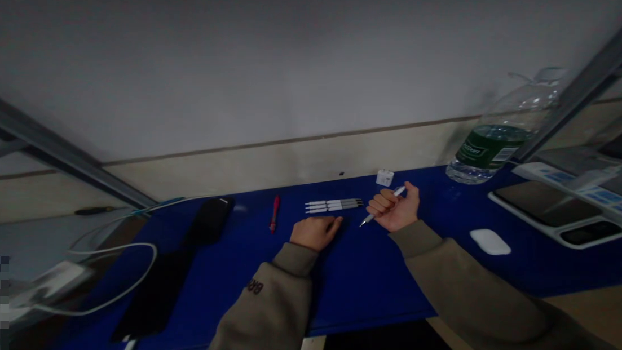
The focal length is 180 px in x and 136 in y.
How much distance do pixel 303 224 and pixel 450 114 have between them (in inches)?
18.82

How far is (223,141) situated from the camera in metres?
0.426

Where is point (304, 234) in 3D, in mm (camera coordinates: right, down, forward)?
(-10, 149, 350)

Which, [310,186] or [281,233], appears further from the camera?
[310,186]

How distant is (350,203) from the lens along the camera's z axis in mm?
459

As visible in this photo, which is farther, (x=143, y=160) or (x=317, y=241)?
(x=143, y=160)

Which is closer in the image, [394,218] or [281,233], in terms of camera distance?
[394,218]

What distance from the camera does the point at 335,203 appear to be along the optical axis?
18.30 inches

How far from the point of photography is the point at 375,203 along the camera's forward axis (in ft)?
1.191

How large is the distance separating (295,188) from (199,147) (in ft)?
0.902

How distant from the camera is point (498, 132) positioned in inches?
15.93

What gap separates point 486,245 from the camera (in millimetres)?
318

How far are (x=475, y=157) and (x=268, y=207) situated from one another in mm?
536

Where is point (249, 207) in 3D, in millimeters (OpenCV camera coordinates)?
(-165, 116, 509)

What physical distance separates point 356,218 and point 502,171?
504mm

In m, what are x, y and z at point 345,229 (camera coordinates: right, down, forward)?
(0.075, 0.154, 0.391)

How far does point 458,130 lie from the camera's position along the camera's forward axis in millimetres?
447

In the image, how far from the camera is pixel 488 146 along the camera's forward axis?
0.415 meters

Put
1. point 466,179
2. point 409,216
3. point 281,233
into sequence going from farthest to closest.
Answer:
point 466,179 → point 281,233 → point 409,216

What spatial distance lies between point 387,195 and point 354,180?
225mm

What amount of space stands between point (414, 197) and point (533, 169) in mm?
405

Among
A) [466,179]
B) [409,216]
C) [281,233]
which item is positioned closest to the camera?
[409,216]

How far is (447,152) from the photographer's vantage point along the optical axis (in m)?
0.517
